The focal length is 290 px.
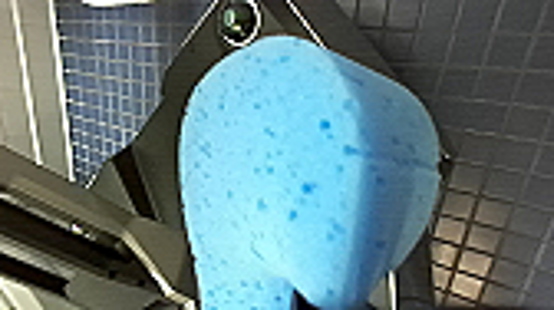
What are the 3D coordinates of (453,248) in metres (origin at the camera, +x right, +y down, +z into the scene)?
(0.352, 0.175, 0.547)

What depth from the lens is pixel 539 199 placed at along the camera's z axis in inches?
18.35

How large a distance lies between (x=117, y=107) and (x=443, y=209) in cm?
94.2

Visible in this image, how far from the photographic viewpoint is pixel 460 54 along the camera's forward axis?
469mm

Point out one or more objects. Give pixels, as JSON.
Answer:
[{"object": "sponge", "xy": [305, 173]}]

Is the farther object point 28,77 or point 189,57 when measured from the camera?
point 28,77

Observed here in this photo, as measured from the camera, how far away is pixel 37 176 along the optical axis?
11.86 inches

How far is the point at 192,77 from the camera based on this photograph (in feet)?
1.28

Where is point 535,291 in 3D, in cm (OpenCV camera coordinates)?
(46.7, 23.5, 50.0)

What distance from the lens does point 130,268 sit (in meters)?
0.31

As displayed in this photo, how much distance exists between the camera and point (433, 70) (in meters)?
0.49

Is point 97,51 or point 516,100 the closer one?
point 516,100

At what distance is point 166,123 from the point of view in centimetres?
50.0

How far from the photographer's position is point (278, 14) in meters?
0.31

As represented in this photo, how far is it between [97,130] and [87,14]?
1.217 ft

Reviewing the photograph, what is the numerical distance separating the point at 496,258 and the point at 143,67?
940 mm

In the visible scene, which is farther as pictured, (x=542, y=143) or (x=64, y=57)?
(x=64, y=57)

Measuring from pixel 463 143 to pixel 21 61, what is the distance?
123.7 cm
